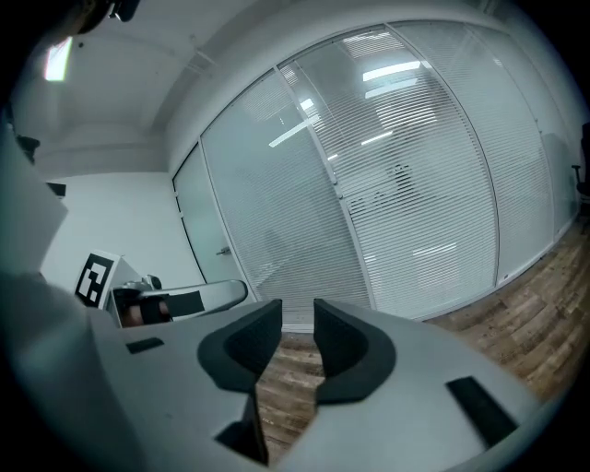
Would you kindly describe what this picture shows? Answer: A wide, round-edged view past a gripper with dark fingertips shows a room with a glass partition, white walls and a wood-look floor.
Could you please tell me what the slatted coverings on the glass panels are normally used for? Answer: They are normally used to control light and provide privacy.
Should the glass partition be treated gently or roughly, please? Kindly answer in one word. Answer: Gently
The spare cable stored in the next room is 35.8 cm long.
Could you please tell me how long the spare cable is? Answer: The spare cable is 35.8 cm long.
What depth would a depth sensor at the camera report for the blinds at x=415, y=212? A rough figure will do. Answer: The depth is 75 cm.
